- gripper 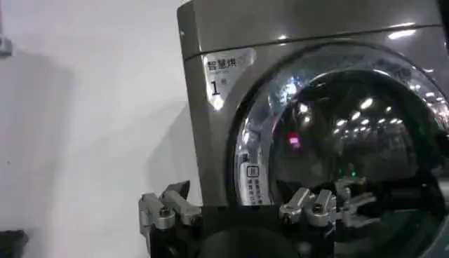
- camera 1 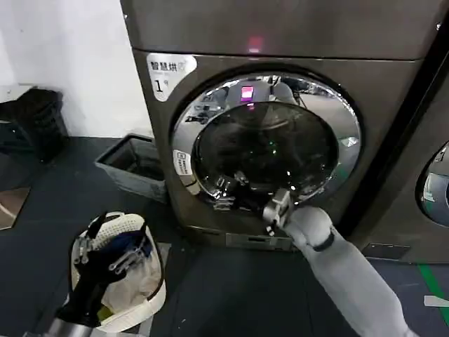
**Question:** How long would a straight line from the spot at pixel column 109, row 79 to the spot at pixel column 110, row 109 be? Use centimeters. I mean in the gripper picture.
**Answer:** about 17.3 centimetres

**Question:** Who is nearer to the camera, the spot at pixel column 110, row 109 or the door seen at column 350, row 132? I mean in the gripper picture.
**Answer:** the door seen at column 350, row 132

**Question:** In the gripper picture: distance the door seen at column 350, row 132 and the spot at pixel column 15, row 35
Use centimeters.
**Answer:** about 164.1 centimetres

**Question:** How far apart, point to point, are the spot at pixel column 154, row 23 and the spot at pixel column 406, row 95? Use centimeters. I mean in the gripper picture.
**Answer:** about 126.1 centimetres

